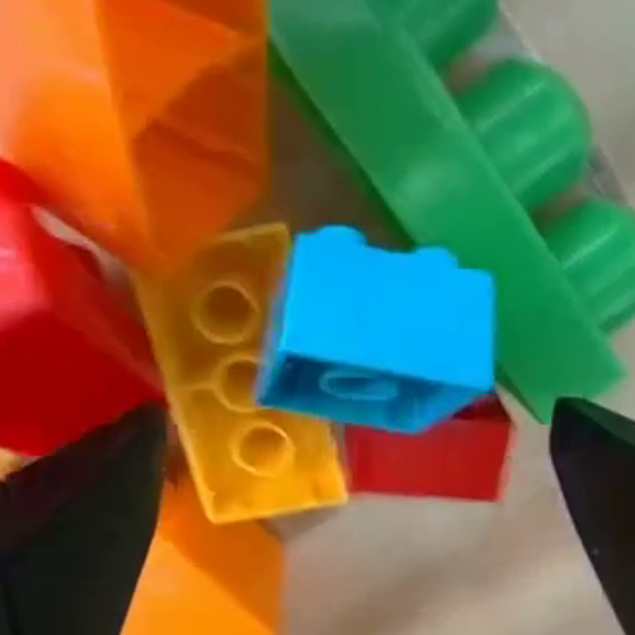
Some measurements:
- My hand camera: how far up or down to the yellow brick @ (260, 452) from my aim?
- Down 1.1 cm
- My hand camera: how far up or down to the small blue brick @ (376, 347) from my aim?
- Up 2.1 cm
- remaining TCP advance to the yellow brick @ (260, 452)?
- 0.9 cm
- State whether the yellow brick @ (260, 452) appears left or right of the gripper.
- Left
